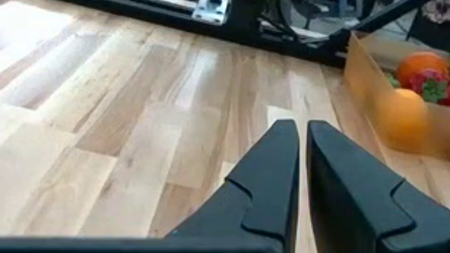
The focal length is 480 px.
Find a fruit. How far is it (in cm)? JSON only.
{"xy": [421, 60], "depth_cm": 68.3}
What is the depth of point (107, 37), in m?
0.652
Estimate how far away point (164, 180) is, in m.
0.391
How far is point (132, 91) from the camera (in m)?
0.524
